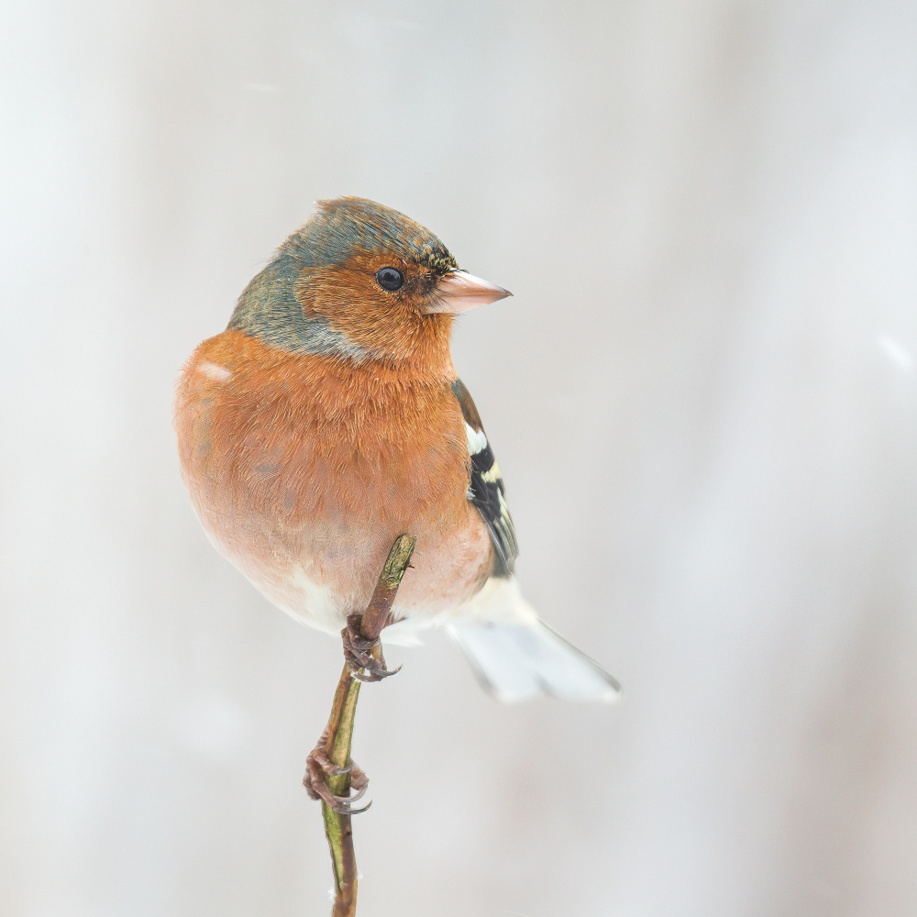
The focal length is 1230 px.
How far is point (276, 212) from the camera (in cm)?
23.3
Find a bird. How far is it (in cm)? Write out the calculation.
Location: (365, 450)
Edge pixels: (273, 259), (504, 700)
Size in pixels = √((504 - 273)² + (700 - 259)²) = 498 px
True size ≈ 6.8 cm
Depth = focal length · true size / size in pixels = 1230 · 6.8 / 498 = 16.8 cm
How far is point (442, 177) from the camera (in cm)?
24.1
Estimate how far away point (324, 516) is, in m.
0.163
